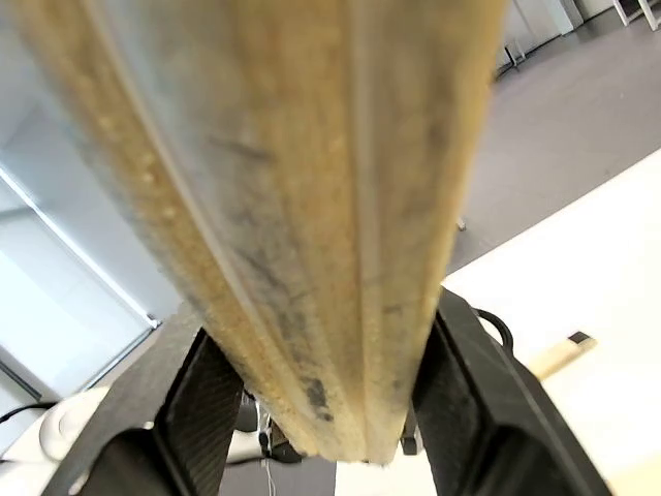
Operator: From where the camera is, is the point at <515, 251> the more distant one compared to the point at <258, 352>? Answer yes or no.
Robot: Yes.
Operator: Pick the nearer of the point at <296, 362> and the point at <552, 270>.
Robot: The point at <296, 362> is closest.
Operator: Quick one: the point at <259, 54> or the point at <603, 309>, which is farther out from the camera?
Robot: I'd go with the point at <603, 309>.
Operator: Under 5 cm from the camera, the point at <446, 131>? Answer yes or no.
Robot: Yes.
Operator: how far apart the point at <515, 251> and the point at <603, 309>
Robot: Looks like 22.6 cm.
